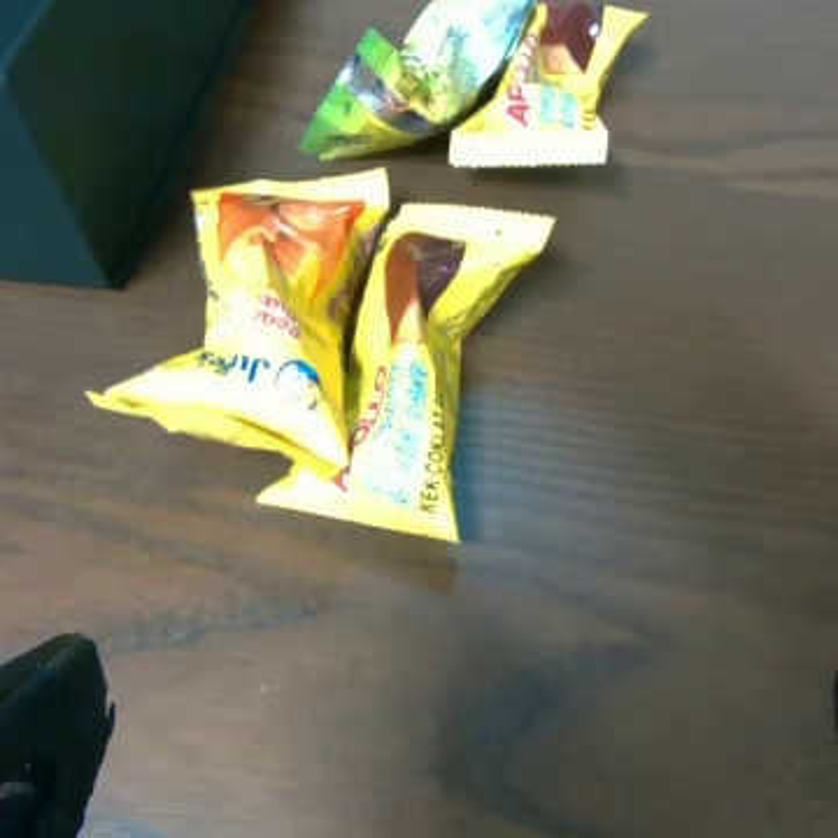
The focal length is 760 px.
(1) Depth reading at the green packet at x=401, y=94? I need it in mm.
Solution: Around 257 mm
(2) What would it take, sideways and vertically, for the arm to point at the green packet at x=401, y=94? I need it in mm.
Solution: 21 mm left and 64 mm up
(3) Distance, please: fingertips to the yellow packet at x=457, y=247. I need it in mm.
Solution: Around 152 mm
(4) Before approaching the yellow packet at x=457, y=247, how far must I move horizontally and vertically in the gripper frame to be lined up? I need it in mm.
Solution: 1 mm left and 24 mm up
